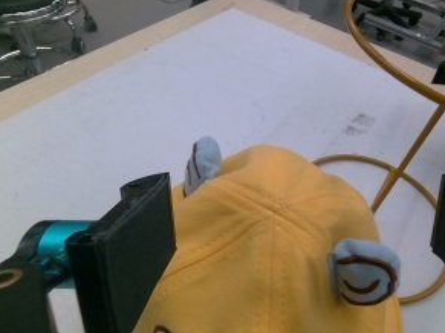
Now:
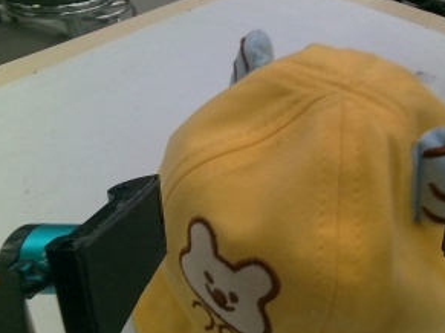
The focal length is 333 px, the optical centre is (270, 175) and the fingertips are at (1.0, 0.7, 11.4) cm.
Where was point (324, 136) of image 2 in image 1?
[259, 260]
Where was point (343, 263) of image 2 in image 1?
out of view
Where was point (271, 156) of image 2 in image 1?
[219, 271]
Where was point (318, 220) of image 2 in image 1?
[254, 330]
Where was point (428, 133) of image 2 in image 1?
[341, 244]
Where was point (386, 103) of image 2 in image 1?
[306, 226]
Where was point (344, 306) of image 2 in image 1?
out of view
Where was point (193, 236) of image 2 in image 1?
out of view
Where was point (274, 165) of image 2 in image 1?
[221, 280]
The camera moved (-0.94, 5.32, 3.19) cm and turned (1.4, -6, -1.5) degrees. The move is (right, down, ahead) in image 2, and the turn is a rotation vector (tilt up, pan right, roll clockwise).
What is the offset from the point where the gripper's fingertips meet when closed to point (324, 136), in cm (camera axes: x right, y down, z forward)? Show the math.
In image 1: (259, 260)
Lens distortion: small
With the camera's turn undone = (259, 260) rotated by (-1.4, 6, 1.5) degrees = (292, 269)
Shift in y = 269 - 136 = 133 px
Pixels from centre = 269 - 175 = 94 px
Depth = (focal length * move down - pixels from centre * move ahead) / shift = (333 * 5.32 - 94 * 3.19) / 133 = (1771.56 - 299.86) / 133 = 1471.7 / 133 = 11.1 cm
Right of the camera = (x - centre x) * depth / focal length = (324 - 270) * 11.1 / 333 = 1.8 cm
Down from the camera = (y - centre y) * depth / focal length = (136 - 175) * 11.1 / 333 = -1.3 cm
From the fingertips = (right, down, depth) - fingertips = (1.8, -1.3, 11.1) - (1.0, 0.7, 11.4) = (0.8, -2.0, -0.3) cm
Between the fingers? no
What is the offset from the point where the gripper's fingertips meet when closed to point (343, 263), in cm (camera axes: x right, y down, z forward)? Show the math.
In image 1: out of view, so can't triangulate
Estimated depth ~ 9.9 cm
Right of the camera = (x - centre x) * depth / focal length = (343 - 270) * 9.9 / 333 = 2.2 cm
Down from the camera = (y - centre y) * depth / focal length = (263 - 175) * 9.9 / 333 = 2.6 cm
From the fingertips = (right, down, depth) - fingertips = (2.2, 2.6, 9.9) - (1.0, 0.7, 11.4) = (1.2, 1.9, -1.5) cm
Between the fingers? maybe
